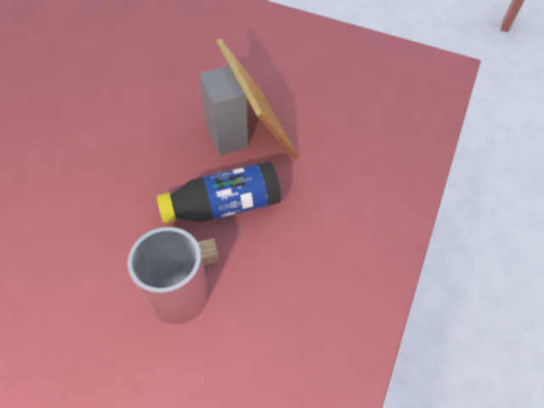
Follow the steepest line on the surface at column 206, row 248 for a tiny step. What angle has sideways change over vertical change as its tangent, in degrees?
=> About 90°
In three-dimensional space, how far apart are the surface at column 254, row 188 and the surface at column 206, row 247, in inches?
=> About 3.1 inches
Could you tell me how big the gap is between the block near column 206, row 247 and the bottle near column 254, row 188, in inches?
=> About 0.9 inches
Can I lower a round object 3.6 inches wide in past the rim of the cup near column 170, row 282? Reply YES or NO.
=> NO
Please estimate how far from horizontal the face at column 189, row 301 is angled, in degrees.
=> About 89°
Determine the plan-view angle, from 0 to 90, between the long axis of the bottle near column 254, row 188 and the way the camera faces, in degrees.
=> About 71°
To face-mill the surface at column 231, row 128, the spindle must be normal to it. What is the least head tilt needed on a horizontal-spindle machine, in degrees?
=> About 0°
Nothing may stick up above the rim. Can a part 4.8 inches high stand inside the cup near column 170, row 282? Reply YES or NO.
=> NO
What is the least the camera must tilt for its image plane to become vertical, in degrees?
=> About 56°
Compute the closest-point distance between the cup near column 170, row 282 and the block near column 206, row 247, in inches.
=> About 0.3 inches
